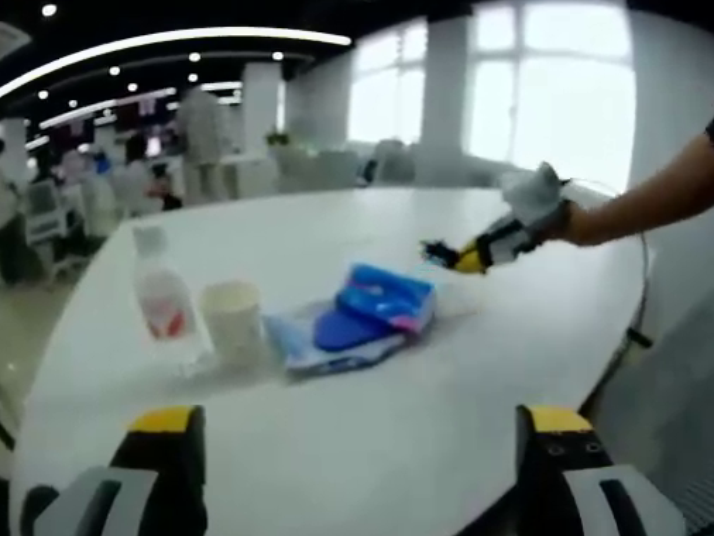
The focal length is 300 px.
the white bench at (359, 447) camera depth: 236mm.
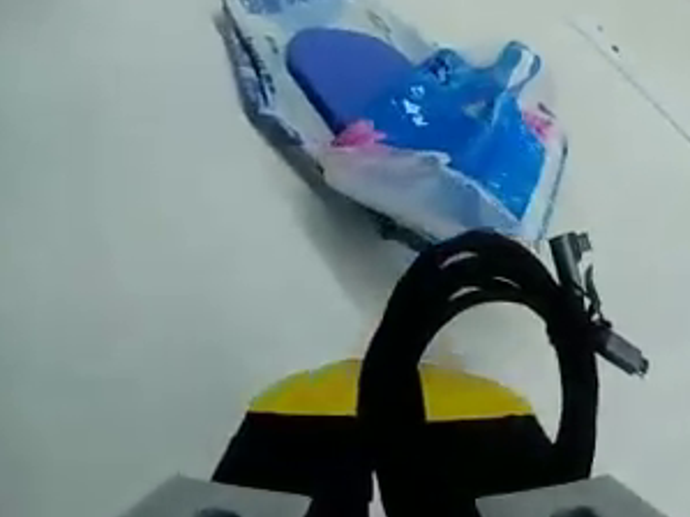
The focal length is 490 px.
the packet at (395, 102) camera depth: 242mm.
